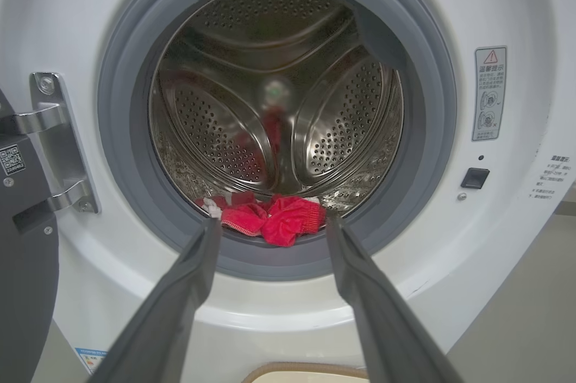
Q: Longest side of the grey label @ <491, 56> — how long in mm? Roughly is fine. Just the number.
A: 82
